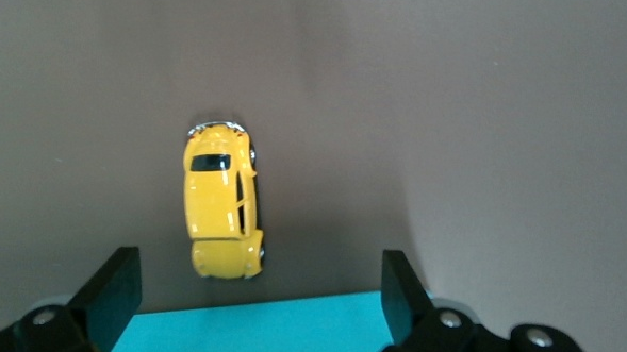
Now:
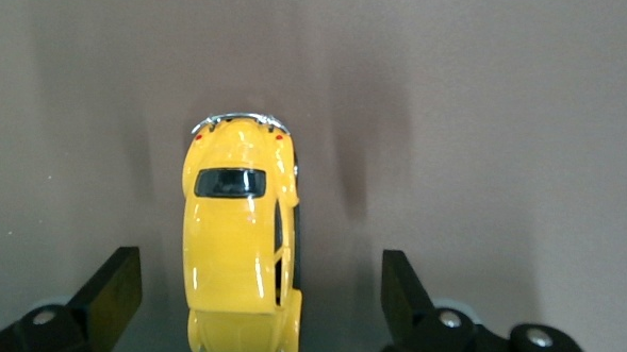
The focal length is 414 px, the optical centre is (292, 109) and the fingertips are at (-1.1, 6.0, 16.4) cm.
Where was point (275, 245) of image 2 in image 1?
[237, 197]
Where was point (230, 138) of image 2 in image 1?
[211, 137]
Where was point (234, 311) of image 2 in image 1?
[216, 234]
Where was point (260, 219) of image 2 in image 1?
[229, 184]
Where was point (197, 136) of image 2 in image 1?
[191, 137]
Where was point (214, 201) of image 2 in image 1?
[201, 174]
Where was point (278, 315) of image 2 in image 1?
[244, 241]
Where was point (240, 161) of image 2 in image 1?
[217, 150]
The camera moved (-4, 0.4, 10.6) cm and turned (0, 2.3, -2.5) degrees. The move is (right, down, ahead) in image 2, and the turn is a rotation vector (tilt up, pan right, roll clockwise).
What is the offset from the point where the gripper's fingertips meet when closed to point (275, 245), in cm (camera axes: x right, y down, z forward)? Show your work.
In image 1: (237, 197)
Lens distortion: small
With the camera's turn undone = (237, 197) rotated by (0, -2.3, 2.5) degrees = (216, 195)
Disparity in x = 216 - 275 = -59 px
Pixels from centre = 216 - 292 = -76 px
Depth = (focal length × move right - pixels from centre × move ahead) / disparity = (414 × (-4) - (-76) × 10.6) / (-59) = (-1656 - (-805.6)) / (-59) = -850.4 / (-59) = 14.4 cm
Right of the camera = (x - centre x) × depth / focal length = (275 - 292) × 14.4 / 414 = -0.6 cm
Down from the camera = (y - centre y) × depth / focal length = (245 - 109) × 14.4 / 414 = 4.7 cm
Offset = (right, down, depth) - fingertips = (-0.6, 4.7, 14.4) - (-1.1, 6.0, 16.4) = (0.5, -1.3, -2.0) cm
Would closing now pinch that exact spot? maybe
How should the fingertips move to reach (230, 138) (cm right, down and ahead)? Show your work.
In image 1: (211, 137)
Lens distortion: small
With the camera's turn undone = (211, 137) rotated by (0, -2.3, 2.5) degrees = (192, 133)
Disparity in x = 192 - 230 = -38 px
Pixels from centre = 192 - 292 = -100 px
Depth = (focal length × move right - pixels from centre × move ahead) / disparity = (414 × (-4) - (-100) × 10.6) / (-38) = (-1656 - (-1060)) / (-38) = -596 / (-38) = 15.7 cm
Right of the camera = (x - centre x) × depth / focal length = (230 - 292) × 15.7 / 414 = -2.4 cm
Down from the camera = (y - centre y) × depth / focal length = (138 - 109) × 15.7 / 414 = 1.1 cm
Offset = (right, down, depth) - fingertips = (-2.4, 1.1, 15.7) - (-1.1, 6.0, 16.4) = (-1.3, -4.9, -0.7) cm
Would closing now pinch that exact spot? no
